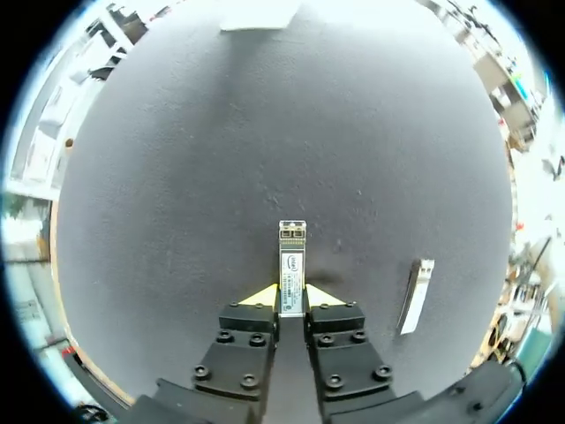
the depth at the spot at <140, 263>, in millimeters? Maybe 104mm.
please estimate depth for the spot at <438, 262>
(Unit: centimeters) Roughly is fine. Estimated at 11cm.
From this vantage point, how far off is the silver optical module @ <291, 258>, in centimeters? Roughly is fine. Roughly 10cm from the viewpoint.
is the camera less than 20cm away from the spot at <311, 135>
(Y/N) Y.
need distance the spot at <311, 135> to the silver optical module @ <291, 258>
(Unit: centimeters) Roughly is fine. Roughly 8cm in a straight line.
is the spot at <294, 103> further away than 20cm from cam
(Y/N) N.
